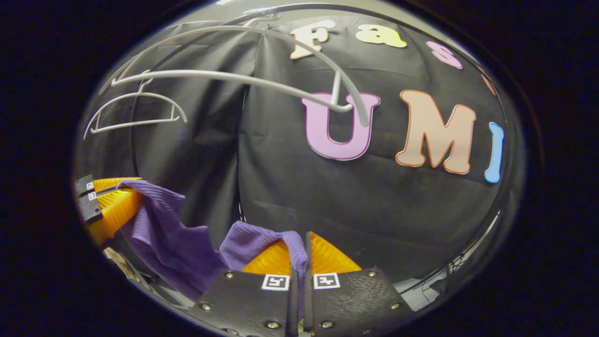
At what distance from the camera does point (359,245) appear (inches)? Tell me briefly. Point (359,245) lies at roughly 20.1 inches from the camera.
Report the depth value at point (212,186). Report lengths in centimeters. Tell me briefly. The estimated depth of point (212,186) from the camera is 59.9 centimeters.
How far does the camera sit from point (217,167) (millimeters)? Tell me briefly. The camera sees point (217,167) at a depth of 610 millimeters.
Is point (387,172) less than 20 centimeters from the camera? no
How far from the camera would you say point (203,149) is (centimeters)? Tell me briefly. The estimated depth of point (203,149) from the camera is 53.2 centimeters.
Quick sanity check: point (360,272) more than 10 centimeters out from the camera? no
